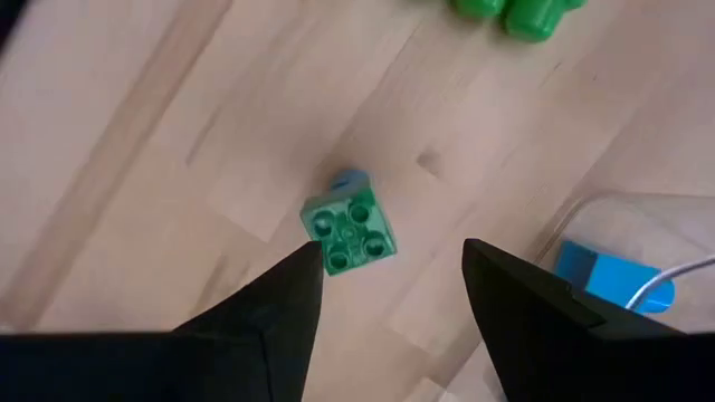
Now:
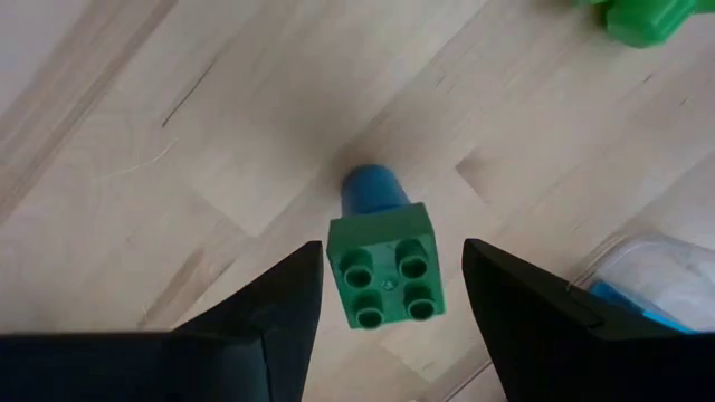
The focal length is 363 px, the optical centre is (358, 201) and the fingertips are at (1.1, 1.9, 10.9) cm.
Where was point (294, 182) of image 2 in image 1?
[291, 189]
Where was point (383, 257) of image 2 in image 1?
[339, 211]
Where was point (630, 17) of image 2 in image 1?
[521, 22]
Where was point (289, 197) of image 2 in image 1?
[289, 202]
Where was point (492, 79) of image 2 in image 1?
[430, 86]
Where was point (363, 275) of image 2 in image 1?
[327, 227]
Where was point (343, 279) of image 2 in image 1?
[313, 231]
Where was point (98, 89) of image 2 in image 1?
[139, 146]
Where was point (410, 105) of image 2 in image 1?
[371, 117]
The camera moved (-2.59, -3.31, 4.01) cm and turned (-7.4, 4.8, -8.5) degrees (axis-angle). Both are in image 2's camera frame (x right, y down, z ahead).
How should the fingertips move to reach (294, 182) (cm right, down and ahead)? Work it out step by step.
Match in image 1: (291, 189)
Lens distortion: small
With the camera's turn undone = (291, 189) rotated by (7.4, -4.8, 8.5) degrees = (264, 129)
Shift in y = 129 - 182 = -53 px
Pixels from centre = 129 - 201 = -72 px
Depth = (focal length × move down - pixels from centre × move ahead) / shift = (363 × (-3.31) - (-72) × 4.01) / (-53) = (-1201.53 - (-288.72)) / (-53) = -912.81 / (-53) = 17.2 cm
Right of the camera = (x - centre x) × depth / focal length = (294 - 358) × 17.2 / 363 = -3.0 cm
Down from the camera = (y - centre y) × depth / focal length = (182 - 201) × 17.2 / 363 = -0.9 cm
Offset = (right, down, depth) - fingertips = (-3.0, -0.9, 17.2) - (1.1, 1.9, 10.9) = (-4.1, -2.8, 6.3) cm
Would the fingertips close on that exact spot? no
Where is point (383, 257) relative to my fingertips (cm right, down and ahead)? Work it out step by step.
Match in image 1: (339, 211)
Lens distortion: small
With the camera's turn undone = (339, 211) rotated by (7.4, -4.8, 8.5) degrees = (310, 159)
Shift in y = 159 - 257 = -98 px
Pixels from centre = 159 - 201 = -42 px
Depth = (focal length × move down - pixels from centre × move ahead) / shift = (363 × (-3.31) - (-42) × 4.01) / (-98) = (-1201.53 - (-168.42)) / (-98) = -1033.11 / (-98) = 10.5 cm
Right of the camera = (x - centre x) × depth / focal length = (383 - 358) × 10.5 / 363 = 0.7 cm
Down from the camera = (y - centre y) × depth / focal length = (257 - 201) × 10.5 / 363 = 1.6 cm
Offset = (right, down, depth) - fingertips = (0.7, 1.6, 10.5) - (1.1, 1.9, 10.9) = (-0.4, -0.3, -0.4) cm
Would the fingertips close on that exact spot? yes
